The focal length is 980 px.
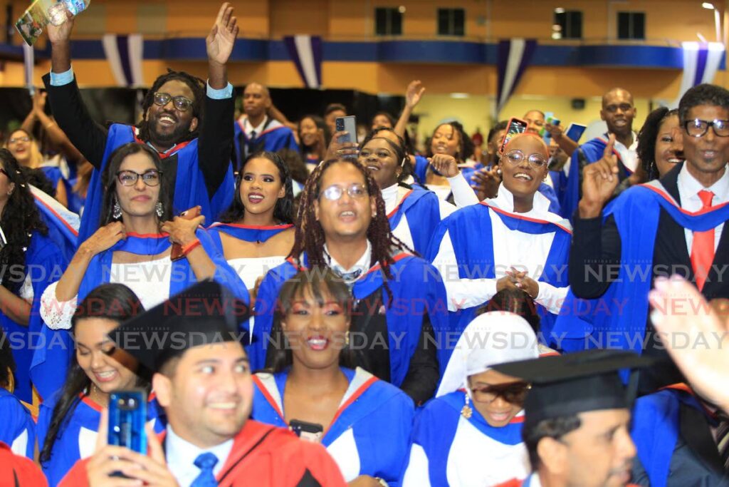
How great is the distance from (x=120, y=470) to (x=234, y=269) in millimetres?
2277

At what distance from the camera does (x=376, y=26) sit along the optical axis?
2812cm

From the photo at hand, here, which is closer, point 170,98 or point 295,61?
point 170,98

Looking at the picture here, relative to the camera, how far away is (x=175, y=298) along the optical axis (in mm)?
3053

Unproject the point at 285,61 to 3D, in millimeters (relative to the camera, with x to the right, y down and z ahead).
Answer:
(-2229, -5145, 27719)

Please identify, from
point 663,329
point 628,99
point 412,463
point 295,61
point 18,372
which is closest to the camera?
point 663,329

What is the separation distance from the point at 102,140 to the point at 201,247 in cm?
137

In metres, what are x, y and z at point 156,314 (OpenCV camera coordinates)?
(-0.63, 0.22, 2.99)

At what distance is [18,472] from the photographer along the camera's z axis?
319cm

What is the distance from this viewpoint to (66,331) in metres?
4.82

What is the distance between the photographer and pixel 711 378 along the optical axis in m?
2.62

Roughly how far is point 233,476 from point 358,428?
3.01 feet

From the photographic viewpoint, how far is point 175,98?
5.66 metres

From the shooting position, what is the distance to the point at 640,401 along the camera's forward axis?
3797mm

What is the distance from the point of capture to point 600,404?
8.89 feet

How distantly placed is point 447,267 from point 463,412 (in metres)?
1.54

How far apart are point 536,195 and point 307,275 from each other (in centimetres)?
191

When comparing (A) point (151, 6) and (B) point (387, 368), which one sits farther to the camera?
(A) point (151, 6)

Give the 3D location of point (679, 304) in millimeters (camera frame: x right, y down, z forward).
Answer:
(1035, 199, 3215)

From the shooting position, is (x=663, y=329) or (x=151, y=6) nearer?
(x=663, y=329)

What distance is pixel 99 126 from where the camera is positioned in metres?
5.47

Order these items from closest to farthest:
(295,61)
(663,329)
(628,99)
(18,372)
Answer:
(663,329)
(18,372)
(628,99)
(295,61)

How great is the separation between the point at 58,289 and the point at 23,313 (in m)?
0.69
